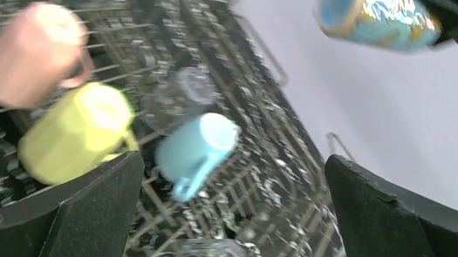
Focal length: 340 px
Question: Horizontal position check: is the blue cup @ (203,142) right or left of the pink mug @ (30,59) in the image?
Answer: Right.

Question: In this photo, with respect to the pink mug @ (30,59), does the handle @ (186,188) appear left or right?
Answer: Right.

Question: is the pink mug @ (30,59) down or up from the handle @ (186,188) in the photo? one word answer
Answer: Up.

